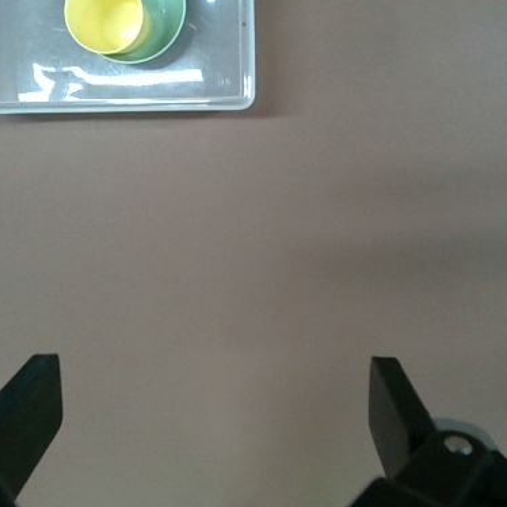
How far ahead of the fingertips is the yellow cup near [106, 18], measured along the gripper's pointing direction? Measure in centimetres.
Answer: approx. 37.8 centimetres
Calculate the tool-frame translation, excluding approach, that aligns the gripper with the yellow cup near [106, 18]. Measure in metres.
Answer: left by 0.132 metres, up by 0.202 metres
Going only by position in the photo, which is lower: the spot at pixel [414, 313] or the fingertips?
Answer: the fingertips
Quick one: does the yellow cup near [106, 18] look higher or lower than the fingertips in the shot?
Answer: higher
